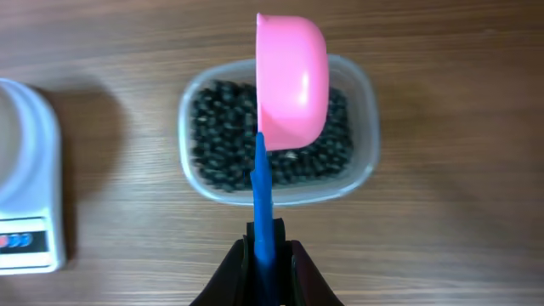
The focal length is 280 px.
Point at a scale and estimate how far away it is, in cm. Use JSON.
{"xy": [31, 195], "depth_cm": 29.5}
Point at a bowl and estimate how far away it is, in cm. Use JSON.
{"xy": [348, 77], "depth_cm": 22.5}
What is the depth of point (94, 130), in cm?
31.9
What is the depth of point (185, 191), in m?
0.302
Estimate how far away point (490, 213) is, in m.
0.268
